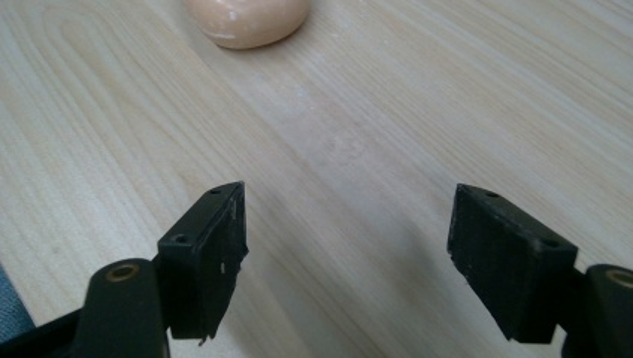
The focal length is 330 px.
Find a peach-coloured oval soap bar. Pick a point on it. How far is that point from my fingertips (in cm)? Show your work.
Where the fingertips would meet: at (341, 197), depth: about 11.2 cm
Peach-coloured oval soap bar: at (245, 24), depth: about 13.1 cm
Forward = object depth - fingertip depth = 13.1 - 11.2 = 1.9 cm
Right of the fingertips: about -3.7 cm
Down from the fingertips: about -6.9 cm
Straight-line distance = sqrt(forward^2 + right^2 + down^2) = sqrt(1.9^2 + (-3.7)^2 + (-6.9)^2) = 8.1 cm
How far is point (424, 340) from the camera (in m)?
0.110
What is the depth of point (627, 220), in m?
0.123
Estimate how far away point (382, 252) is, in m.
0.119
